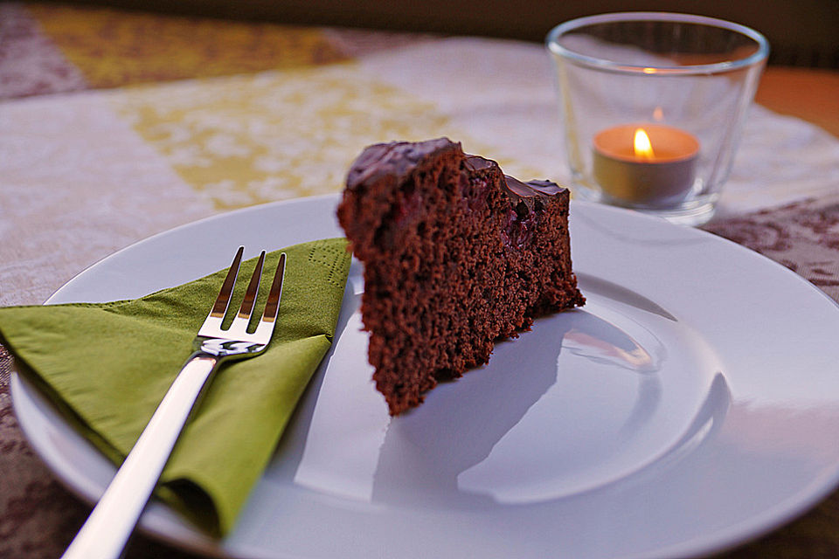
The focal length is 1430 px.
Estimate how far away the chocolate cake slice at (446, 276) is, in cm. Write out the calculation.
Endpoints: (367, 148), (422, 402)
Physical span ≈ 7.7 cm
Apparent span = √((422 − 367)² + (402 − 148)²) = 260 px
Distance = focal length × physical span / apparent span = 1430 × 7.7 / 260 = 42.4 cm
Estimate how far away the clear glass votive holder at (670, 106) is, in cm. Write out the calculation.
Endpoints: (547, 48), (768, 48)
Physical span ≈ 8.2 cm
Apparent span = 768 − 547 = 221 px
Distance = focal length × physical span / apparent span = 1430 × 8.2 / 221 = 53.1 cm
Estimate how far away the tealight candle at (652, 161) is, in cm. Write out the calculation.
Endpoints: (592, 164), (697, 164)
Physical span ≈ 3.9 cm
Apparent span = 697 − 592 = 105 px
Distance = focal length × physical span / apparent span = 1430 × 3.9 / 105 = 53.1 cm
